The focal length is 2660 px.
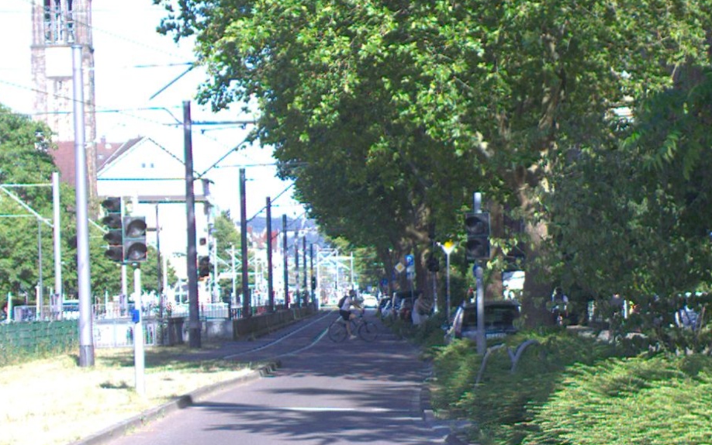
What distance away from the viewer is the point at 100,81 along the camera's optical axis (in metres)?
62.9

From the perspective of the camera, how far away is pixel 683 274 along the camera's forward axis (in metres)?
25.1

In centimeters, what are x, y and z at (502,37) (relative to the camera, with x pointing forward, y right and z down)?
(4399, 243, -303)

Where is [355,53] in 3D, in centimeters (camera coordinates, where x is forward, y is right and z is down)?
(4412, -1, -279)

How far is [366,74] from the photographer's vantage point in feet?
150

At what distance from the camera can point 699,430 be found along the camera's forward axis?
16.5m

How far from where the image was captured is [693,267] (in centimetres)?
2472

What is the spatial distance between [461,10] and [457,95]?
5.63 ft

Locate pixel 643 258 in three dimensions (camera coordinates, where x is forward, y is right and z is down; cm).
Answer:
(2421, 262, 32)

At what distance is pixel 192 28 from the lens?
1991 inches

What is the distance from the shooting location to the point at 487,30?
43.9 m

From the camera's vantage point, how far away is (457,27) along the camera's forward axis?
4372 centimetres

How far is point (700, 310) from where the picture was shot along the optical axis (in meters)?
24.5
